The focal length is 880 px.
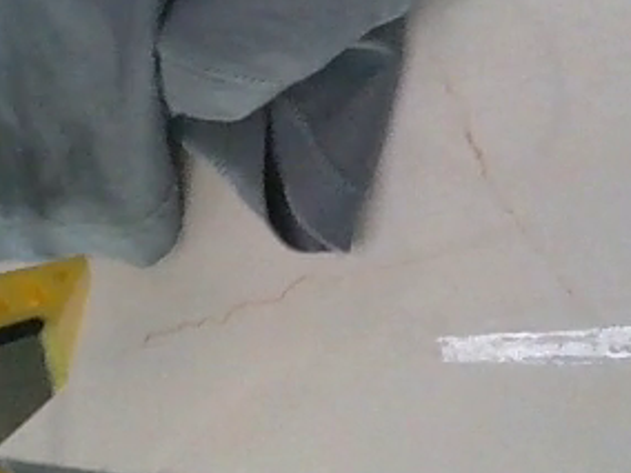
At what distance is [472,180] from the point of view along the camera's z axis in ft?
0.788

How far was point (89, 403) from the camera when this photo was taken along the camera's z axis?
0.388m

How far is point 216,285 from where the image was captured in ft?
1.034

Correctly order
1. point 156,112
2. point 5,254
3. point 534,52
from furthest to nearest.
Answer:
1. point 5,254
2. point 156,112
3. point 534,52

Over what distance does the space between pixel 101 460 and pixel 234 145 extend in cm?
19.3

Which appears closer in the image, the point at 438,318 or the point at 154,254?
the point at 438,318

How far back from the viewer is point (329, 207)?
10.39 inches

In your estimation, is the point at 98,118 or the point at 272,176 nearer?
the point at 272,176

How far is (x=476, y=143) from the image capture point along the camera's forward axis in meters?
0.236

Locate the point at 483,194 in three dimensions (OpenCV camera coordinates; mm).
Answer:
(46, -12, 240)

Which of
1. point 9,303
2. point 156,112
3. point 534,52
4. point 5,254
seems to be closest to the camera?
point 534,52

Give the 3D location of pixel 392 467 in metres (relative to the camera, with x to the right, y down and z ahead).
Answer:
(0.025, 0.076, 0.292)

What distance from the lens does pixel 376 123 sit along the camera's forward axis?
251 millimetres

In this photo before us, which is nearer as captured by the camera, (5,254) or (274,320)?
(274,320)

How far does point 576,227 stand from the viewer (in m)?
0.226

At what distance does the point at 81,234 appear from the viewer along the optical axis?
341mm

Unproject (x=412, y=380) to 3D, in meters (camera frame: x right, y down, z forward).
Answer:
(0.030, 0.045, 0.275)

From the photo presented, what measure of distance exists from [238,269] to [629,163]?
0.142 metres

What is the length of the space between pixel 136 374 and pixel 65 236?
63 millimetres

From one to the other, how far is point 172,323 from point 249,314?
4.2 cm

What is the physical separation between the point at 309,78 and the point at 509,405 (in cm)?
11.2

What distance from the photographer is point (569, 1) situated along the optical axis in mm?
209

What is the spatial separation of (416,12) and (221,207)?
0.103 m
